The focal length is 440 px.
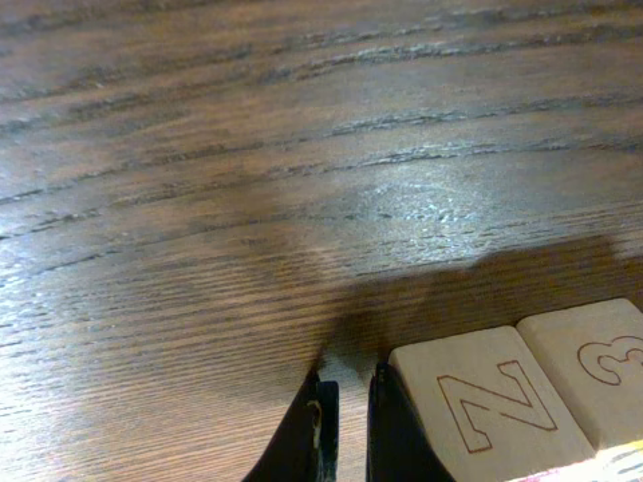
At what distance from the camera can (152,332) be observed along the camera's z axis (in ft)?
0.23

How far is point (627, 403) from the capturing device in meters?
0.08

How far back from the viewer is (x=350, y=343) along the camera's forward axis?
0.282 feet

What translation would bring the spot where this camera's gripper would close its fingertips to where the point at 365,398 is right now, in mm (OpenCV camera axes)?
(8, 3, 8)

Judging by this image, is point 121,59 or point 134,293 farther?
point 134,293

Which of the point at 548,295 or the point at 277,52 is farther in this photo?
the point at 548,295

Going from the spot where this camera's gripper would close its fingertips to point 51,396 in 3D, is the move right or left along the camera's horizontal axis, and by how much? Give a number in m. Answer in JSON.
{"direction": "left", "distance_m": 0.049}

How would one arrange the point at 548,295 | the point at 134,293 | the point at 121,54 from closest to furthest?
the point at 121,54 → the point at 134,293 → the point at 548,295

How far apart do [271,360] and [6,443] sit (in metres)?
0.05

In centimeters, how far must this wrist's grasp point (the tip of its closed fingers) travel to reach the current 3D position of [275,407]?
1.2

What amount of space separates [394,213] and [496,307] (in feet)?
0.13

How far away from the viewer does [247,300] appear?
7.1 cm

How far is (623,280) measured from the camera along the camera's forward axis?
0.304 ft

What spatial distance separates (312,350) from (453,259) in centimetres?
3.2

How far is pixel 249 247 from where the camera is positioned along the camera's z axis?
0.06 m

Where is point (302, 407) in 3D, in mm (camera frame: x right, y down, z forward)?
(-3, 29, 76)

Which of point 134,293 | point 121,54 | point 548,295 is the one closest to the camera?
point 121,54

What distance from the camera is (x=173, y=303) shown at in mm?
68

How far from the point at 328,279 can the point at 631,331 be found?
72mm

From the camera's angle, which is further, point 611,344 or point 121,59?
point 611,344

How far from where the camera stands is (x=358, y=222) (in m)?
0.07

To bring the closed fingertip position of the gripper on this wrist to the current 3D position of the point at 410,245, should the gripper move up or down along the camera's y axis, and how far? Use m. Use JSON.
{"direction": "up", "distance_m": 0.033}

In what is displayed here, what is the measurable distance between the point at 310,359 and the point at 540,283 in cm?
4.9

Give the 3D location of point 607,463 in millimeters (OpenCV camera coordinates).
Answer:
(55, 43, 81)

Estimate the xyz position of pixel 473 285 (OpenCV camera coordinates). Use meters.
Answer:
(0.029, 0.009, 0.082)

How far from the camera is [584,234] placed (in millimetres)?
78
